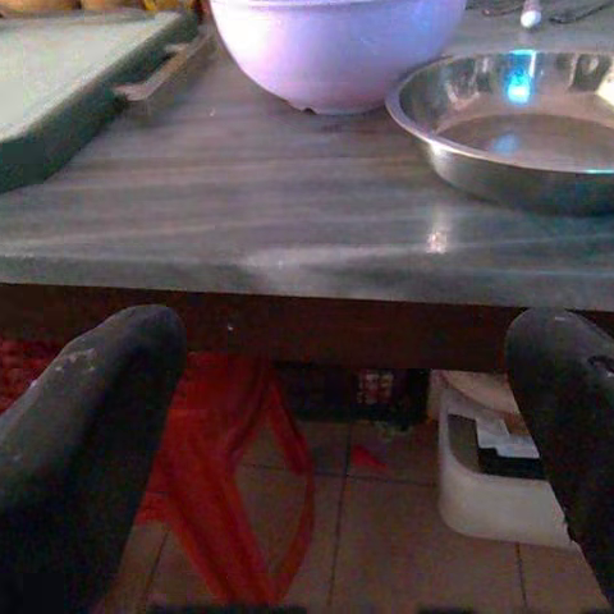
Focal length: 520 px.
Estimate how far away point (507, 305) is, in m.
0.20
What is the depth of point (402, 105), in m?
0.24
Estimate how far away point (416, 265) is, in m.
0.20
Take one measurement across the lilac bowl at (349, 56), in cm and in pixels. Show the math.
True size ~ 11.3 cm
Edge pixels: (233, 56), (438, 56)
Size in pixels = 438 - 233 = 205 px
